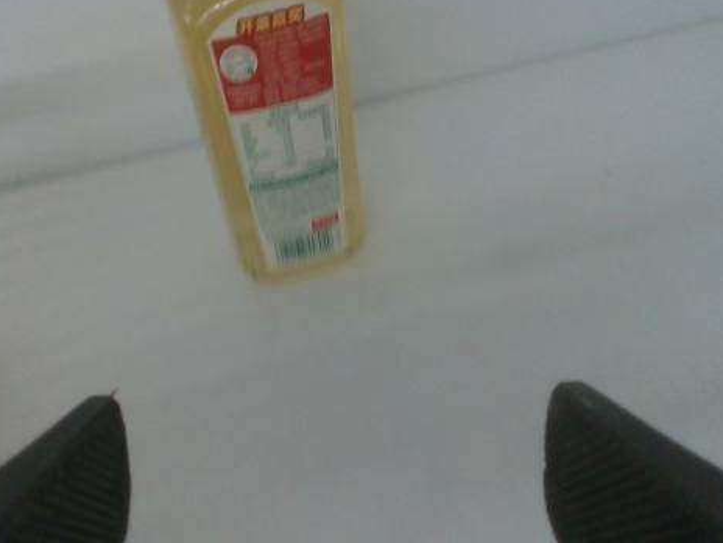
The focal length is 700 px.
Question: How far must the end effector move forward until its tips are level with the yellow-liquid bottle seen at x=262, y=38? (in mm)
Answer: Ignoring sideways offset, the yellow-liquid bottle seen at x=262, y=38 is ahead of the fingertips along the tool axis by 146mm.

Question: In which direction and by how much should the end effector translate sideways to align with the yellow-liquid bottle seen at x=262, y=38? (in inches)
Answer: For the fingers to line up with the yellow-liquid bottle seen at x=262, y=38, the hand should shift 0.8in to the left.

